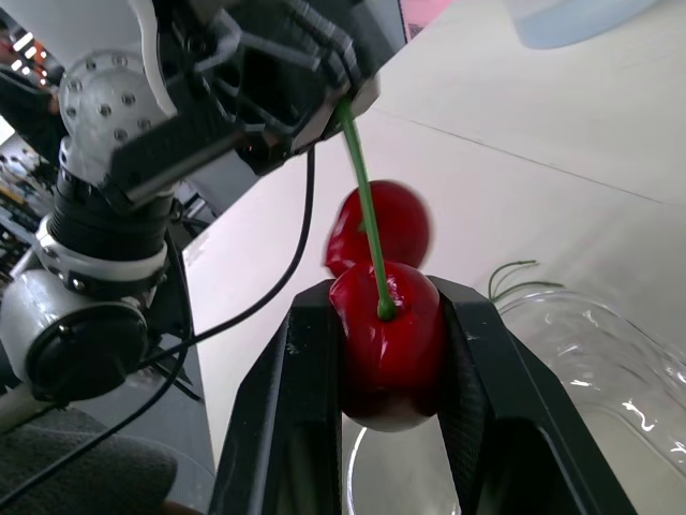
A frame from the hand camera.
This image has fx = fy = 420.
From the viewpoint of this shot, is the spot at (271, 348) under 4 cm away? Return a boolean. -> false
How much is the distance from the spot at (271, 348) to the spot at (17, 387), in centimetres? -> Roughly 24 cm.
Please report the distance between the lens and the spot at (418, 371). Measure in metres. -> Somewhere near 0.07 m.
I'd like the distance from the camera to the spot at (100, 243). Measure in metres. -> The spot at (100, 243) sits about 0.22 m away.
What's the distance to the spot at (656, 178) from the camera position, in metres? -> 0.28 m.
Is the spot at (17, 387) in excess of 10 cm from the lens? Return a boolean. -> true
